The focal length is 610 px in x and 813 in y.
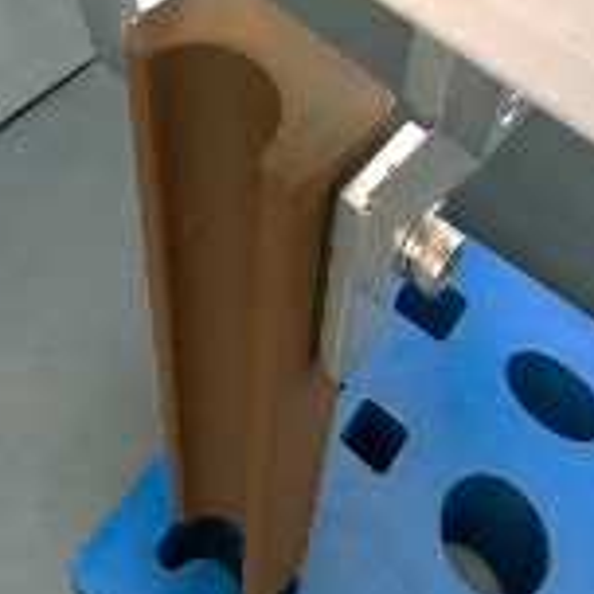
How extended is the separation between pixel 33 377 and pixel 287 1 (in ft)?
0.725

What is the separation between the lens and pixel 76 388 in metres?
0.326

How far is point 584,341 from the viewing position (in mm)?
304

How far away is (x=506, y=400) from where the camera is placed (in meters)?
0.283

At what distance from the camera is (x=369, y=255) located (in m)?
0.113

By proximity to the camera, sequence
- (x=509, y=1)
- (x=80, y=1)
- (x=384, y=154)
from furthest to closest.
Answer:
(x=80, y=1) > (x=384, y=154) > (x=509, y=1)

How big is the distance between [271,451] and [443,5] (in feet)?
0.294

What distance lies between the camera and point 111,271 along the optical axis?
0.372 meters

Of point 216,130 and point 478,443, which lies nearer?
point 216,130

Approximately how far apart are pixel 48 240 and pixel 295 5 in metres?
0.187

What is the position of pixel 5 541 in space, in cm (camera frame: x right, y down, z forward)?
(-14.2, 8.9, 27.7)

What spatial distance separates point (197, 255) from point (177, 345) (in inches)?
1.05

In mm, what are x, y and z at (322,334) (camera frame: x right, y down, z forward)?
(5, 6, 134)

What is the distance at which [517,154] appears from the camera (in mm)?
328

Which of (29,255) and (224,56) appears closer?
(224,56)

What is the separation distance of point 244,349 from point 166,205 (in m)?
0.044

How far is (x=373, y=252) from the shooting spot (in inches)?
4.46

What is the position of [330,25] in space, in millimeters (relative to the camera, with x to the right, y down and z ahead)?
(18, -116, 363)

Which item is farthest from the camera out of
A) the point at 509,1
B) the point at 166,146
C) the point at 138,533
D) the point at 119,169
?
the point at 119,169

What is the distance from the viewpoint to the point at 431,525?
0.247 m

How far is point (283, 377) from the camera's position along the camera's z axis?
0.133m

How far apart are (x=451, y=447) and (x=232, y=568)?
0.103 meters
